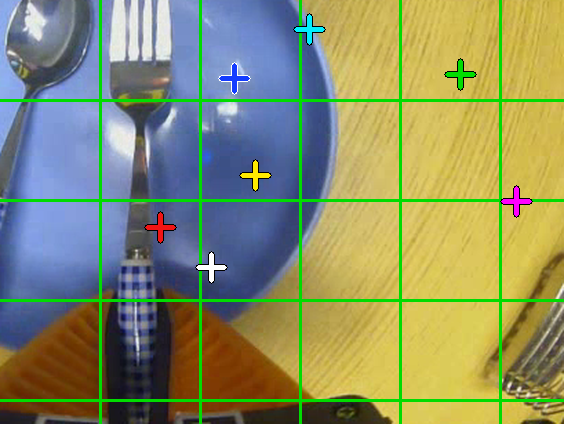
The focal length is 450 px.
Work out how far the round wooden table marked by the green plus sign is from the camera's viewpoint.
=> 208mm
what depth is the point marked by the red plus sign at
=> 179mm
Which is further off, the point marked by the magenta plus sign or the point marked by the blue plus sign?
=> the point marked by the magenta plus sign
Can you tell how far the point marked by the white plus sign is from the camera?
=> 181mm
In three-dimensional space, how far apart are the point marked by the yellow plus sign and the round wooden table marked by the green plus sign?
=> 121mm
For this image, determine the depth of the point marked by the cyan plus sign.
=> 159mm
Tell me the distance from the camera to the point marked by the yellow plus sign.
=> 181mm
